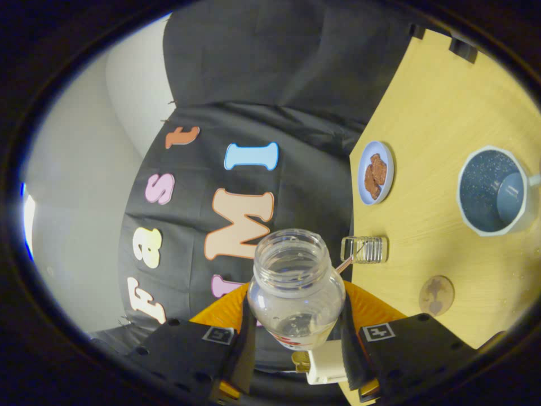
**Question:** Guess how far the spot at [247, 136] is from the lens. Answer in meters. No need to be exact.
**Answer:** 0.97 metres

**Question:** Distance of the spot at [341, 90] from the lens, in meters? No need to be exact.
**Answer:** 0.76 metres

**Question:** Which has the larger distance to the camera, the bottle near [295, 291] or the spot at [315, 151]?
**Answer:** the spot at [315, 151]

**Question:** Estimate the true distance between the spot at [169, 270] and the bottle near [295, 291]. Answer in meters. No need to be exact.
**Answer:** 0.89 metres

**Question:** Tell me: the spot at [292, 268] or the spot at [169, 270], which is nearer the camera?
**Answer:** the spot at [292, 268]

**Question:** In this image, which is closer: the spot at [351, 171] or the spot at [211, 126]?
**Answer:** the spot at [351, 171]

**Question:** Let me check the distance from the spot at [351, 171] to the spot at [315, 151]. Answer in meters. No need to be exact.
**Answer:** 0.24 metres

